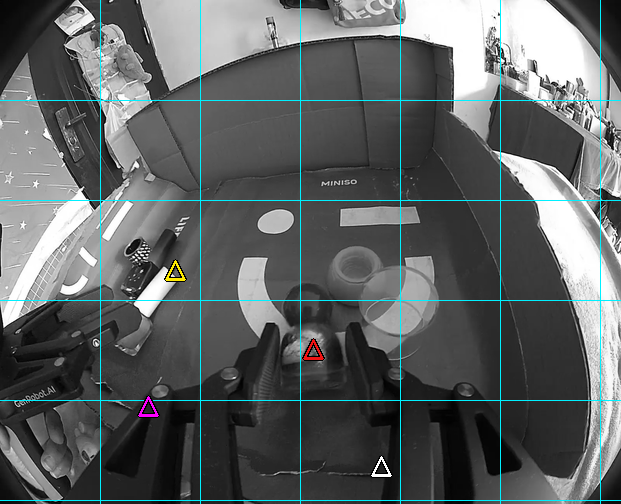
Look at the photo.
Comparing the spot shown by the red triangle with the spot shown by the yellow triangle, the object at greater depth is the spot shown by the yellow triangle.
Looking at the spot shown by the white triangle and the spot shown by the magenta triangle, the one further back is the spot shown by the white triangle.
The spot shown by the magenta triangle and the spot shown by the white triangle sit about 10.3 centimetres from each other.
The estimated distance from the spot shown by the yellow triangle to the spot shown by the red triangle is 15.3 centimetres.
